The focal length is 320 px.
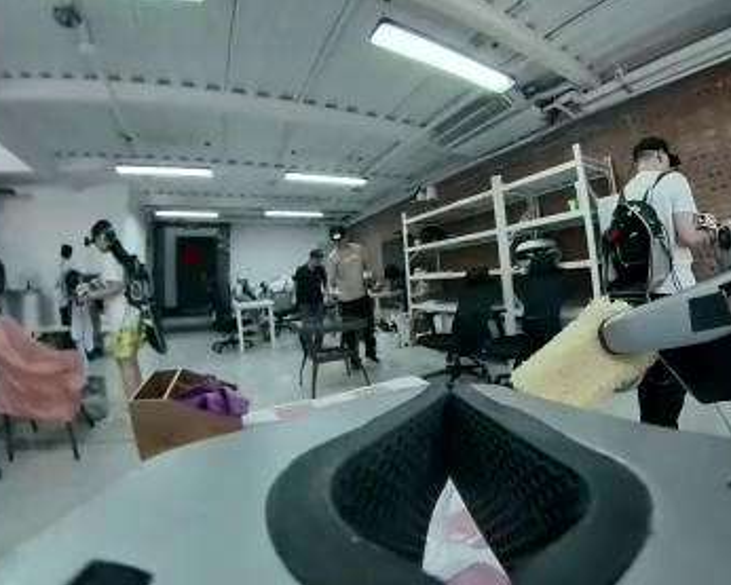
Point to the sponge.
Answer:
(582, 353)

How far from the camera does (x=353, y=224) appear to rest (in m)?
6.630

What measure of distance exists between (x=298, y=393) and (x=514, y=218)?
120.83 inches

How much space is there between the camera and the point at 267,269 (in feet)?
20.296

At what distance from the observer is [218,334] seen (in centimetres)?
609.1

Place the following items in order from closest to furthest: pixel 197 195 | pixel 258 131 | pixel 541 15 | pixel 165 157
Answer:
pixel 541 15
pixel 258 131
pixel 165 157
pixel 197 195

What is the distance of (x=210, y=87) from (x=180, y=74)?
324 mm

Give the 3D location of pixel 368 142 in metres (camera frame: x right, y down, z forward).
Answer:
(-0.020, -2.079, 4.177)

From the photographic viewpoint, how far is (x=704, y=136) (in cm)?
143.0

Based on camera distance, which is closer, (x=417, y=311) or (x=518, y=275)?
(x=518, y=275)

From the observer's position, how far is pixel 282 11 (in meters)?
1.773

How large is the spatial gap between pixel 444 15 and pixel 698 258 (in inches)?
111.82

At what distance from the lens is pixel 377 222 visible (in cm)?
622.8

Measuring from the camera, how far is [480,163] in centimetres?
393.1

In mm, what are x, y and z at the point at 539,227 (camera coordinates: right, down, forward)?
(1677, -604, 2732)

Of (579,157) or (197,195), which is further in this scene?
(197,195)

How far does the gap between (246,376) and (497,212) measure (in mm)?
3375

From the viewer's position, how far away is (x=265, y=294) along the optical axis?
6163mm
